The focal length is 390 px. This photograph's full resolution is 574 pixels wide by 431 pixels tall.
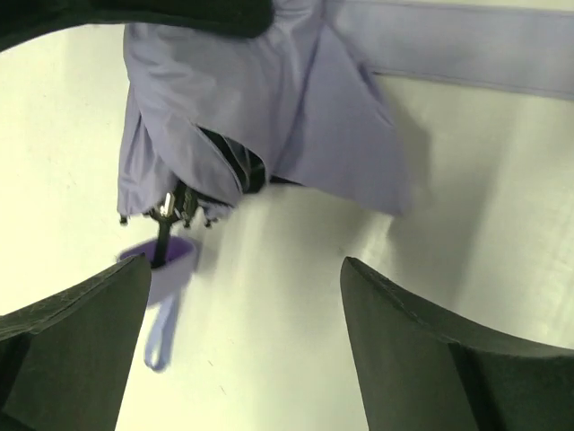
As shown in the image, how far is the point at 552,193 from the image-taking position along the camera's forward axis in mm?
152

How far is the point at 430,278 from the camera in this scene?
0.579ft

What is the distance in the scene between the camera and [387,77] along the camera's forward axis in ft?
0.56

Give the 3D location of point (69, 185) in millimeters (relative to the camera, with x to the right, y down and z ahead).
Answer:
(-163, -22, 279)

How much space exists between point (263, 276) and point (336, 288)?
43 mm

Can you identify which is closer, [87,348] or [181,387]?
[87,348]

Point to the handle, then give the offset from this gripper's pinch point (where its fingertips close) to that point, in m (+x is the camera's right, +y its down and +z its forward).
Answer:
(176, 262), offset (-0.045, 0.007, 0.060)

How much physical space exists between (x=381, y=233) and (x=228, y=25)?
0.11 metres

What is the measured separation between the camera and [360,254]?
189 millimetres

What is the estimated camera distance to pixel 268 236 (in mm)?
210

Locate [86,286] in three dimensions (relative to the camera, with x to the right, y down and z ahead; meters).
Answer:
(-0.056, 0.020, 0.104)

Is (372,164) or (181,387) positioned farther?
(181,387)

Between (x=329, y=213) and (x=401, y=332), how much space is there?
4.28 inches

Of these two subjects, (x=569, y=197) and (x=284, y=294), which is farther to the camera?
(x=284, y=294)

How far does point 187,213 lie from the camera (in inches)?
7.24

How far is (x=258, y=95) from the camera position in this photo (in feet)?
0.53

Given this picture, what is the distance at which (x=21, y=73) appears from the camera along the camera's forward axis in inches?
11.17

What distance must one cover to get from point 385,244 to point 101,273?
12.2cm
